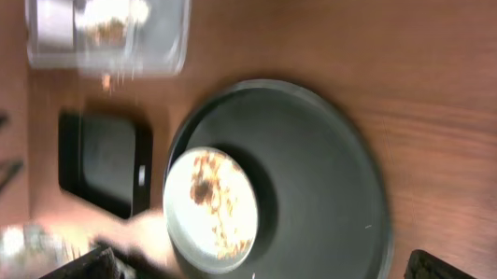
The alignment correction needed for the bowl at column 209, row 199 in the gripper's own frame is 3 inches left and 8 inches down.
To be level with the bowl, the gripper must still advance 13 inches.
